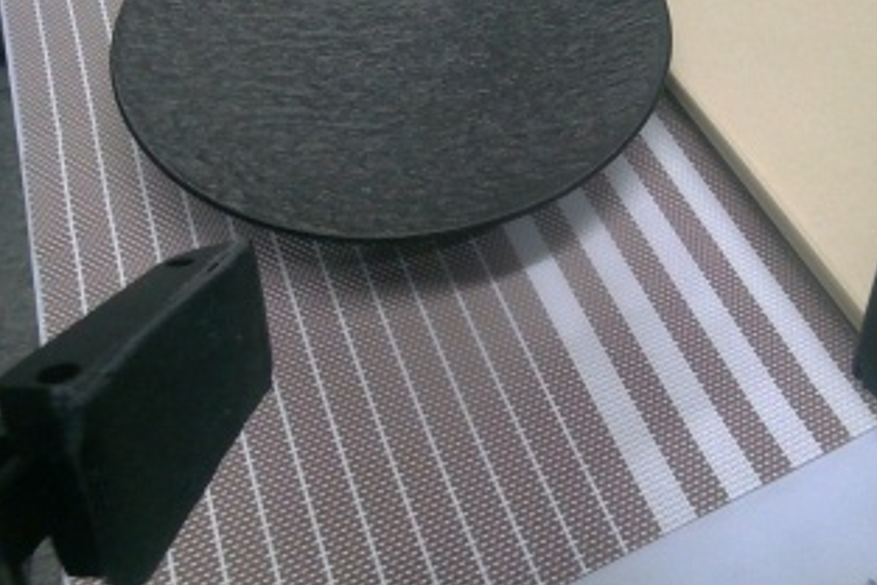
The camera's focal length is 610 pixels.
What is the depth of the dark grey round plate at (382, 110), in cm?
21.2
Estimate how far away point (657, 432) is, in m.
0.185
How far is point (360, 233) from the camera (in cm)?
18.8
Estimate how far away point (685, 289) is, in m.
0.208
